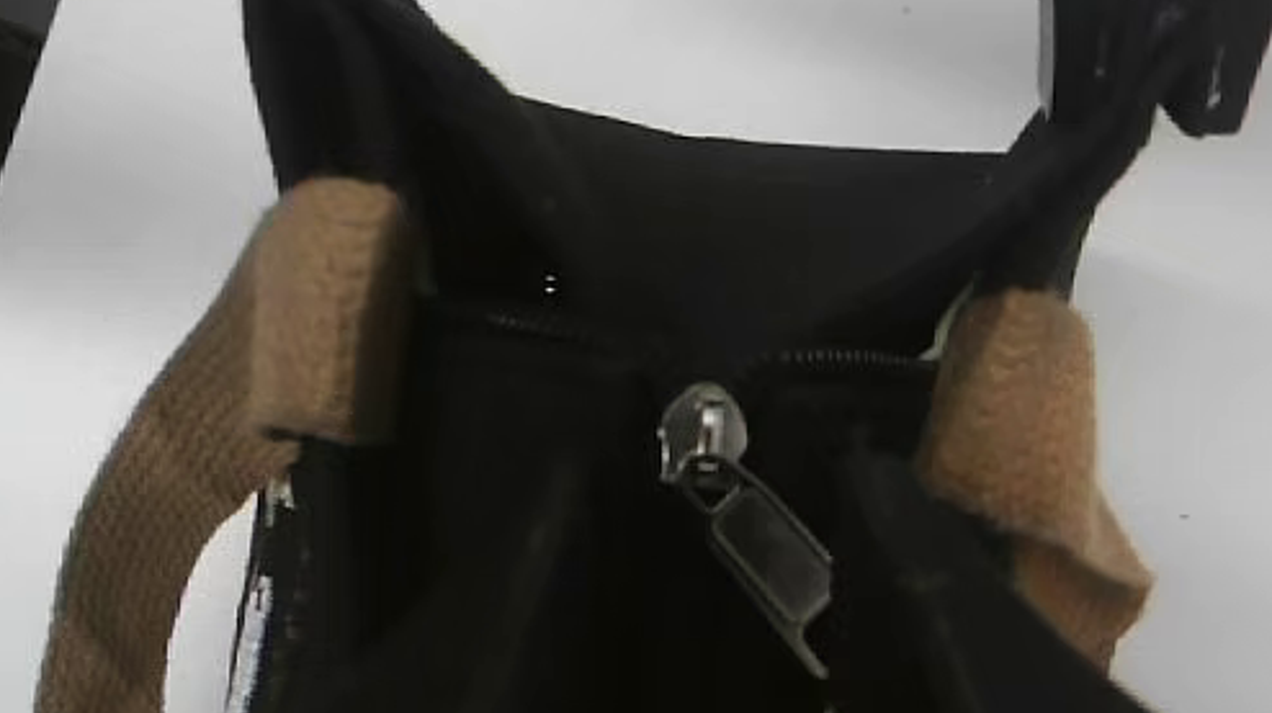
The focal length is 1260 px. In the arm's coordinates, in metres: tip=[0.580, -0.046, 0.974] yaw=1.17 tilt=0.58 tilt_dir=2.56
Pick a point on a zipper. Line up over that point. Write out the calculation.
Zipper: pixel (755, 505)
Spot straight below the gripper: (719, 568)
Error right in the picture: about 0.004 m
Error up in the picture: about 0.006 m
Picture right, in the arm's axes = (cos(yaw), sin(yaw)) = (cos(1.17), sin(1.17)) = (0.390, 0.921)
Picture up, in the arm's axes = (-sin(yaw), cos(yaw)) = (-0.921, 0.390)
Move = error right * picture right + error up * picture up = 0.004 * (0.390, 0.921) + 0.006 * (-0.921, 0.390) = (-0.004, 0.006) m
Goal = tip + move = (0.580, -0.046) + (-0.004, 0.006) = (0.576, -0.040) m
Length of the move = sqrt((-0.004)^2 + 0.006^2) = 0.007 m
Lined up already (within 0.02 m)? 0.007 < 0.02, so yes
